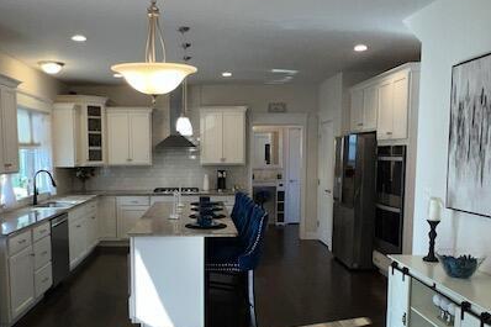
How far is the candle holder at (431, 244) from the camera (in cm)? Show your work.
Opposite edges: (431, 220), (430, 263)
Real size ≈ 29.5 cm
Size in pixels = √((431 - 430)² + (263 - 220)²) = 43 px
Focal length ≈ 440 px
Depth = focal length · real size / size in pixels = 440 · 29.5 / 43 = 301.9 cm
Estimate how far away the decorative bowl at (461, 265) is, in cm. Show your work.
Opposite edges: (439, 260), (483, 260)
Real size ≈ 26.4 cm
Size in pixels = 483 - 439 = 44 px
Depth = focal length · real size / size in pixels = 440 · 26.4 / 44 = 264.0 cm
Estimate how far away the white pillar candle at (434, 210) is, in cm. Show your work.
Opposite edges: (436, 197), (434, 222)
Real size ≈ 16.8 cm
Size in pixels = √((436 - 434)² + (222 - 197)²) = 25 px
Depth = focal length · real size / size in pixels = 440 · 16.8 / 25 = 295.7 cm
